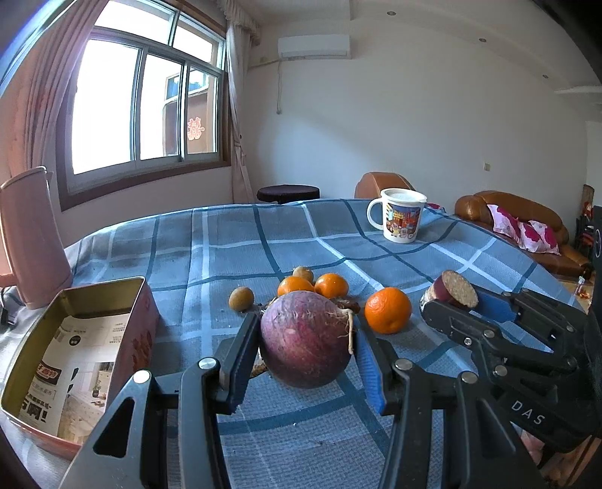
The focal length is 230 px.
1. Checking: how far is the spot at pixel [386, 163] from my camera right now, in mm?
2263
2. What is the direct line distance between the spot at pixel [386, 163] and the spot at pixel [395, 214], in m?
2.210
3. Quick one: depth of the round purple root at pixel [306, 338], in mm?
92
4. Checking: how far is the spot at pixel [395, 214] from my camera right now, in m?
0.420
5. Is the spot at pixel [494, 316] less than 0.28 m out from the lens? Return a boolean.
True
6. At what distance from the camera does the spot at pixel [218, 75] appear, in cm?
167.6
